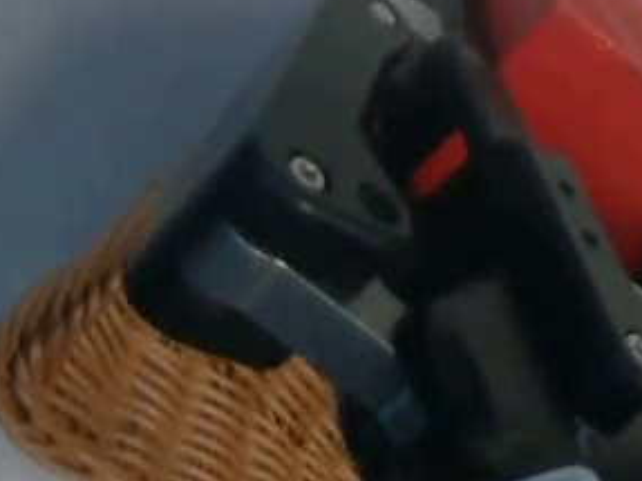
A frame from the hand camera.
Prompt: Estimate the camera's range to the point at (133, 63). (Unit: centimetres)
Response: The camera is 36.9 centimetres from the point at (133, 63).

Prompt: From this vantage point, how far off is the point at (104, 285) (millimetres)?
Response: I'd say 332 millimetres.

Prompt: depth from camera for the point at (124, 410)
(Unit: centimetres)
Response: The depth is 38.4 centimetres.

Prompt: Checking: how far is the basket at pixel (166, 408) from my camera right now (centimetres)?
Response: 39.7 centimetres from the camera.

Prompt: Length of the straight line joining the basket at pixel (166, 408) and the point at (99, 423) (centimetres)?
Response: Approximately 2.7 centimetres.

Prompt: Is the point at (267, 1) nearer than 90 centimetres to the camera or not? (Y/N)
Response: Y

